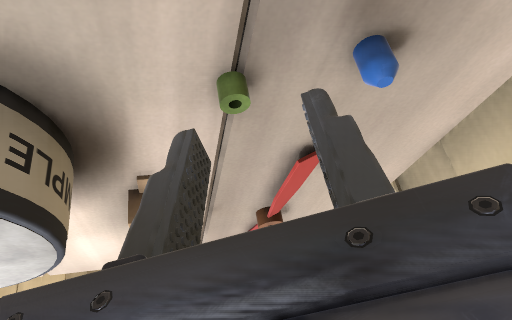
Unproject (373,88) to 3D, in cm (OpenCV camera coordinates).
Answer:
(7.1, -4.3, 21.2)

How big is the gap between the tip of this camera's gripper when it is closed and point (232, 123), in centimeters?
6.6

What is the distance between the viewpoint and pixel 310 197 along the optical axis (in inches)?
13.74

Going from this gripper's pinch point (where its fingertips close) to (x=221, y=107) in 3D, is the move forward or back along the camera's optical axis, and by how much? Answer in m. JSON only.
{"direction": "forward", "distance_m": 0.024}

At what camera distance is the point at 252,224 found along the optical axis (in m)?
0.390

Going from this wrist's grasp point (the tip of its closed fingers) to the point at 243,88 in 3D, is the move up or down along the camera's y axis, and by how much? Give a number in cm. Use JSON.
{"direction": "up", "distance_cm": 2.3}

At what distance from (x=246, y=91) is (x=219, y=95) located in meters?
0.014

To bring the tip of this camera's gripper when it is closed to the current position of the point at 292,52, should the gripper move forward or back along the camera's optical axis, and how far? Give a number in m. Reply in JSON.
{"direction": "forward", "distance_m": 0.020}

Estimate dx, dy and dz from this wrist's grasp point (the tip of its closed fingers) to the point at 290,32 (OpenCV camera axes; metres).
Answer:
(0.017, -0.046, 0.009)

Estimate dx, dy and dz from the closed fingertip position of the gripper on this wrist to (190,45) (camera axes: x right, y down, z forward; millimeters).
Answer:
(-29, -39, 6)

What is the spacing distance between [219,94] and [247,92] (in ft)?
0.047

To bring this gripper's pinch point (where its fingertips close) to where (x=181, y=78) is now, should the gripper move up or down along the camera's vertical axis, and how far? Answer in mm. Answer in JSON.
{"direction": "up", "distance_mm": 28}

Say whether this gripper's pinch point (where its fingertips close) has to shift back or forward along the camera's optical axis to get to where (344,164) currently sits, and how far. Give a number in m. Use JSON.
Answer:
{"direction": "back", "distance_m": 0.058}

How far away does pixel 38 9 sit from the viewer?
13.4 cm

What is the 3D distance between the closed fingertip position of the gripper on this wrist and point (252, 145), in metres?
0.090

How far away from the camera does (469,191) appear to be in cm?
6.1

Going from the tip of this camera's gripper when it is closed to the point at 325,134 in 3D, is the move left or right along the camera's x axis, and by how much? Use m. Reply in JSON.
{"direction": "right", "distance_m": 0.024}

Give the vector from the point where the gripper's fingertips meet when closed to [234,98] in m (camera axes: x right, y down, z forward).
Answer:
(-0.010, -0.017, 0.020)

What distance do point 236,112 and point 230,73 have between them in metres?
0.020

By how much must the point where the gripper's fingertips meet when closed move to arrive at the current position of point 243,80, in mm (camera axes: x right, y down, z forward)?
(-5, -27, 25)
